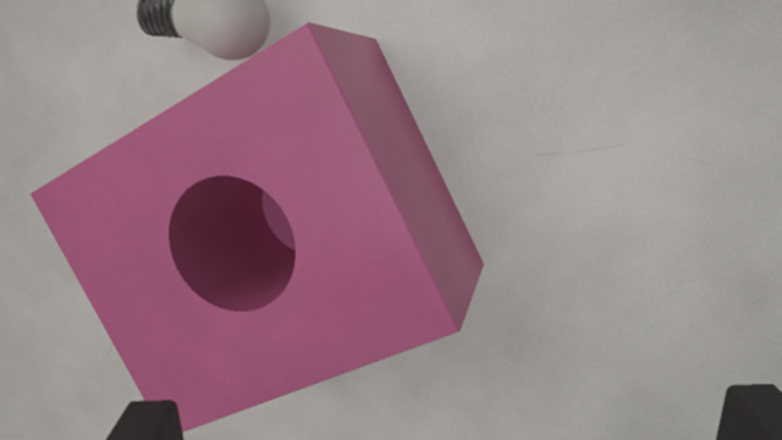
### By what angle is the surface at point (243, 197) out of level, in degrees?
90

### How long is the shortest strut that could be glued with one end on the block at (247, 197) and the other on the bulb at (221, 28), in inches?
0.5

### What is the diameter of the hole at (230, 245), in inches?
1.5

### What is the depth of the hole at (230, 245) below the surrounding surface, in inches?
2.2

